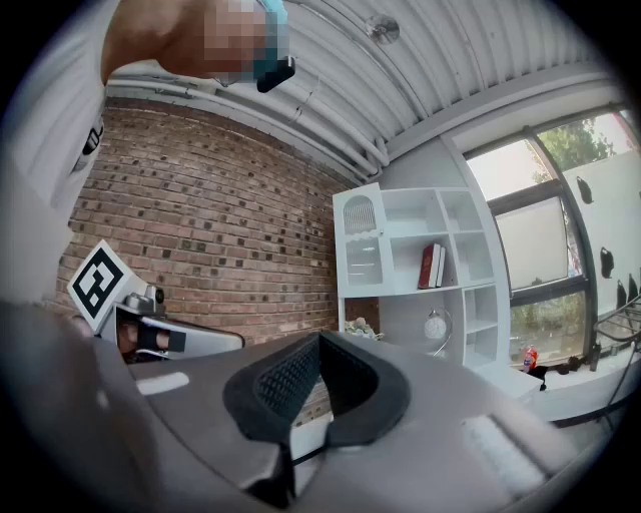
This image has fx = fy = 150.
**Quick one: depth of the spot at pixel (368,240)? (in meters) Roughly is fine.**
0.84

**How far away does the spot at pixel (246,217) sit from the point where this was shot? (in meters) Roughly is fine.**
0.83

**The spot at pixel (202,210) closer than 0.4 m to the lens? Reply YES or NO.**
NO

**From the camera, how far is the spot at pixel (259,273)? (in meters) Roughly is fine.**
0.81

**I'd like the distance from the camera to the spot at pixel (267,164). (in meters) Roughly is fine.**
1.00

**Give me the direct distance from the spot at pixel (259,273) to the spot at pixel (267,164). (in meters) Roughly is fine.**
0.80

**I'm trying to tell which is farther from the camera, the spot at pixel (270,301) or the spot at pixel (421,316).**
spot at pixel (421,316)

